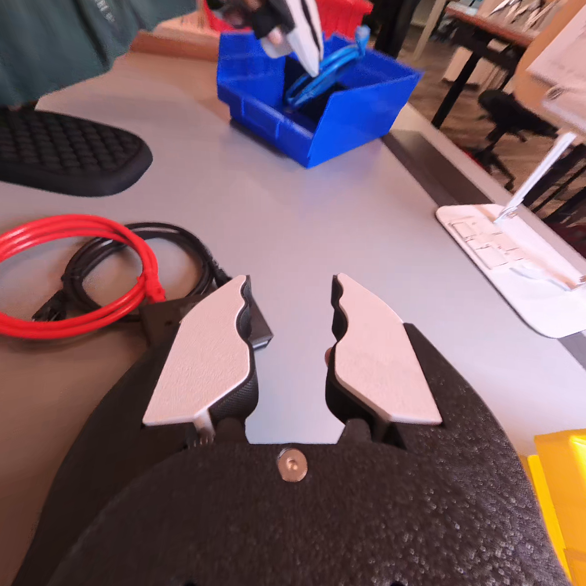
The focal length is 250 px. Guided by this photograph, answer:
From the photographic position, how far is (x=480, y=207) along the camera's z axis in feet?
1.35

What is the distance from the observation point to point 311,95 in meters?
0.34

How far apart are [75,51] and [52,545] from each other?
1.311 feet

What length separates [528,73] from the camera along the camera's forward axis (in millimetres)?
273

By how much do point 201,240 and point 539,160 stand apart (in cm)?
411.6

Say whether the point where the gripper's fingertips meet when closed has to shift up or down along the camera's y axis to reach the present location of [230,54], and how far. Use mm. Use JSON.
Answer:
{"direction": "up", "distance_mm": 356}

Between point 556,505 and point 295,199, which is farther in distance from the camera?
point 295,199

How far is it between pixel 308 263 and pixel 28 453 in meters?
0.25

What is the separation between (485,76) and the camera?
3.87 meters

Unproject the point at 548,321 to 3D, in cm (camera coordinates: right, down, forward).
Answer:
(30.0, 3.4, 28.9)

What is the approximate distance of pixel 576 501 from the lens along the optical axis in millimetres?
148

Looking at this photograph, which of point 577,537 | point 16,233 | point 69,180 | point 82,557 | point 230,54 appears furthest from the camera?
point 230,54

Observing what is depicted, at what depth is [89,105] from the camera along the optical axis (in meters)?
0.37

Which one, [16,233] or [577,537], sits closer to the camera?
[577,537]

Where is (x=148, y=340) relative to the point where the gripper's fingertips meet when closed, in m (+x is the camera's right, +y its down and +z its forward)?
(-0.095, 0.040, 0.018)

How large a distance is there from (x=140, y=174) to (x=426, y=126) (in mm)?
638

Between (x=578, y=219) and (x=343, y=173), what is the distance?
7.049 ft

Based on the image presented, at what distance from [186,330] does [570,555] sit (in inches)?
9.96

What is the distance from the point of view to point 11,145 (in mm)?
264

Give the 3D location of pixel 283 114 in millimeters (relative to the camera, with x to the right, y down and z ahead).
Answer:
(-19, -344, 474)

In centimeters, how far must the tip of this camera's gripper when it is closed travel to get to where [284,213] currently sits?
19.7

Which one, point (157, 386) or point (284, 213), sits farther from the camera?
point (284, 213)

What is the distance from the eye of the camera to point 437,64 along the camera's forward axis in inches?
177.67

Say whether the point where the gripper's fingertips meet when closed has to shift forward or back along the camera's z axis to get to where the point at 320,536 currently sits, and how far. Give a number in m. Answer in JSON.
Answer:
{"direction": "back", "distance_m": 0.103}

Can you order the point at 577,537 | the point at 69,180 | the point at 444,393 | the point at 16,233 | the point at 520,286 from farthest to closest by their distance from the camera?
the point at 520,286 → the point at 69,180 → the point at 16,233 → the point at 577,537 → the point at 444,393

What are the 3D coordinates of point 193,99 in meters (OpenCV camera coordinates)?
(-0.179, -0.350, 0.445)

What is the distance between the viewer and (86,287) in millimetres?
212
